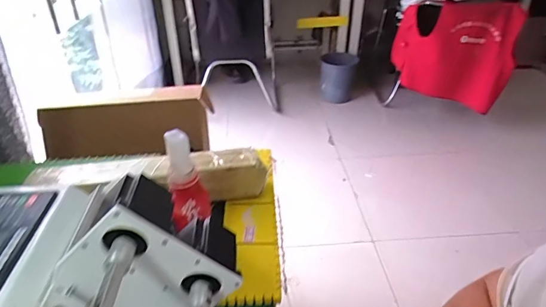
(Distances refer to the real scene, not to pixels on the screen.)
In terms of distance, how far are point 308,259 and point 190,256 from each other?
128.7 cm

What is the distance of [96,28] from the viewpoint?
248.6 centimetres

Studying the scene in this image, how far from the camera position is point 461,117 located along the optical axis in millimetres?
2420

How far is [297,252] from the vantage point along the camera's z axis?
159.8 cm

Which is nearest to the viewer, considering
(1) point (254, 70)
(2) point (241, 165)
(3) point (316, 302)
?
(2) point (241, 165)

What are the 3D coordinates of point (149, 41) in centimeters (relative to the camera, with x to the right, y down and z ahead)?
(-80.0, -72.3, 256.2)

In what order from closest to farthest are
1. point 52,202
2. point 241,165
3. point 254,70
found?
point 52,202 < point 241,165 < point 254,70

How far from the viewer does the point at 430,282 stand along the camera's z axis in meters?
1.645

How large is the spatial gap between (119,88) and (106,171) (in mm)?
1293

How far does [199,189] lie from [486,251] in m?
1.552

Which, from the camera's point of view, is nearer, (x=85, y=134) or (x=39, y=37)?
(x=85, y=134)

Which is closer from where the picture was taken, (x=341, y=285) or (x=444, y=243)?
(x=341, y=285)

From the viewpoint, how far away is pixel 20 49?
1.592 m

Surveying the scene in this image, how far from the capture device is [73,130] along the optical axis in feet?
2.970

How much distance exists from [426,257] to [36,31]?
182.0cm

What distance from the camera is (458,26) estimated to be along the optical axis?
93.00 inches

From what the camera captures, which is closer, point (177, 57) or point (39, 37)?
point (39, 37)

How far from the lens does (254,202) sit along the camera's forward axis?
64.6 centimetres

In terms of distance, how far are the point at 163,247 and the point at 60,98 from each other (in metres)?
1.677

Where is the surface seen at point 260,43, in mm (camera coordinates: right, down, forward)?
(-75, -673, 2439)

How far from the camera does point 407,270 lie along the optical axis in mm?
1654

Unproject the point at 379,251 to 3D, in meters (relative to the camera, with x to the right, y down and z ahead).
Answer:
(0.439, 0.404, 1.644)

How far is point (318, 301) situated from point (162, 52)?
1.933 m
